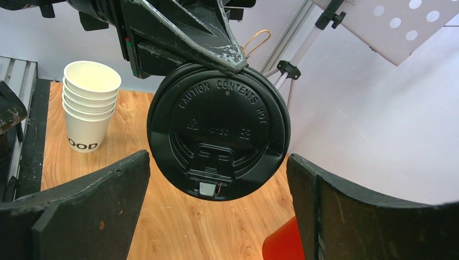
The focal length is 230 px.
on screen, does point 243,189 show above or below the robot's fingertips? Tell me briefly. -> In the shot, point 243,189 is below the robot's fingertips.
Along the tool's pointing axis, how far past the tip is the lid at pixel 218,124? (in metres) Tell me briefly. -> It's 0.005 metres.
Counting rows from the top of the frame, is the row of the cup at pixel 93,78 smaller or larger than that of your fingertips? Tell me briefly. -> The row number is smaller for the cup at pixel 93,78.
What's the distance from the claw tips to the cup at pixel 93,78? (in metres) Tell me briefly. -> That's about 0.387 metres.
